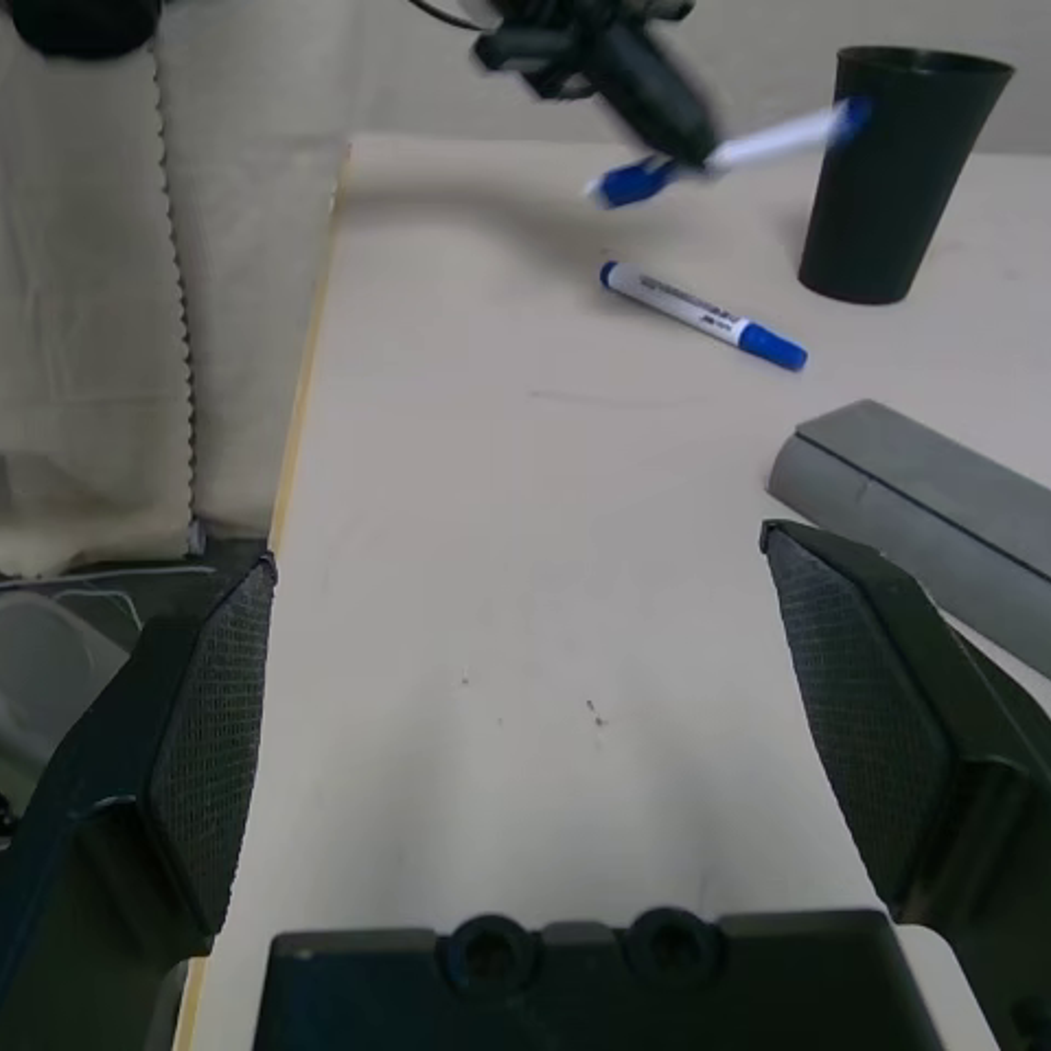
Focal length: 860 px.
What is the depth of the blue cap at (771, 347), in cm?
40.5
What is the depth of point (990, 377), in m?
0.407
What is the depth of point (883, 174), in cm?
43.8
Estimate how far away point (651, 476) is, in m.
0.320
